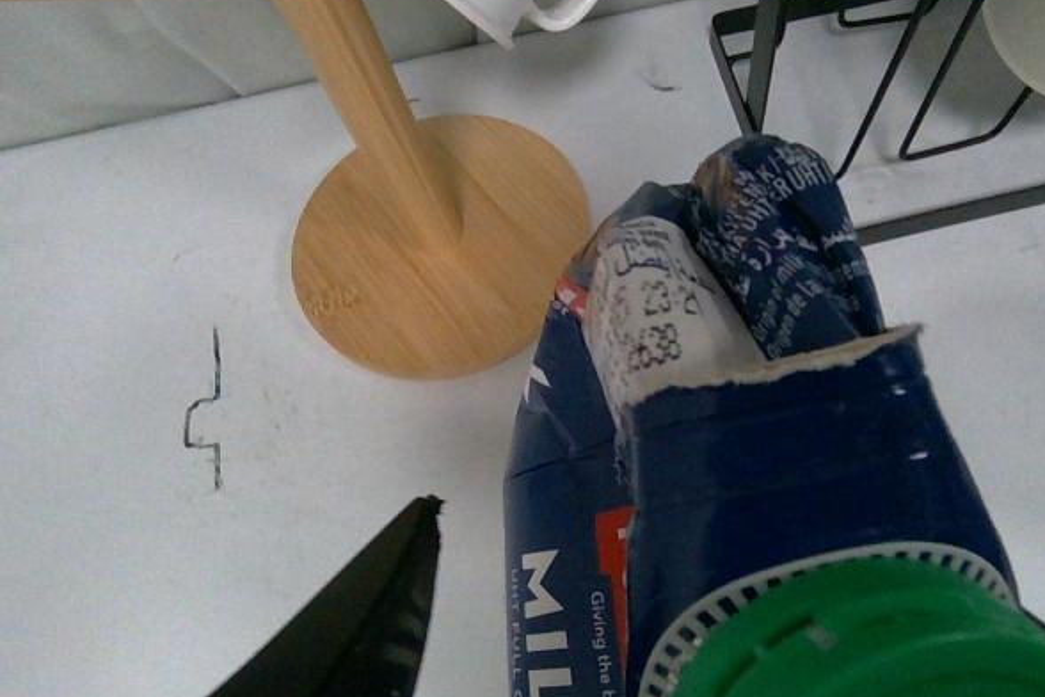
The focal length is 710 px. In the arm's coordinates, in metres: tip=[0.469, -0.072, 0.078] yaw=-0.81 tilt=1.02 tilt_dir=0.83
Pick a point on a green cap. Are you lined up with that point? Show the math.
Green cap: at (889, 672)
Spot straight below the gripper: (630, 503)
Gap right in the picture: about 0.016 m
Gap up in the picture: about -0.026 m
Picture right, in the arm's axes = (cos(yaw), sin(yaw)) = (cos(-0.81), sin(-0.81)) = (0.689, -0.724)
Picture up, in the arm's axes = (-sin(yaw), cos(yaw)) = (0.724, 0.689)
Move = gap right * picture right + gap up * picture up = 0.016 * (0.689, -0.724) + (-0.026) * (0.724, 0.689) = (-0.008, -0.029) m
Goal = tip + move = (0.469, -0.072) + (-0.008, -0.029) = (0.461, -0.101) m
Distance to move = sqrt((-0.008)^2 + (-0.029)^2) = 0.030 m
Lined up (within 0.02 m)? 0.030 >= 0.02, so no
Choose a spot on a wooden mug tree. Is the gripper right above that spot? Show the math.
Wooden mug tree: at (436, 244)
Spot straight below the gripper: (630, 503)
Gap right in the picture: about -0.075 m
Gap up in the picture: about 0.143 m
Picture right, in the arm's axes = (cos(yaw), sin(yaw)) = (cos(-0.81), sin(-0.81)) = (0.689, -0.724)
Picture up, in the arm's axes = (-sin(yaw), cos(yaw)) = (0.724, 0.689)
Move = gap right * picture right + gap up * picture up = -0.075 * (0.689, -0.724) + 0.143 * (0.724, 0.689) = (0.052, 0.153) m
Goal = tip + move = (0.469, -0.072) + (0.052, 0.153) = (0.521, 0.081) m
Distance to move = sqrt(0.052^2 + 0.153^2) = 0.162 m
Lined up (within 0.02 m)? 0.162 >= 0.02, so no
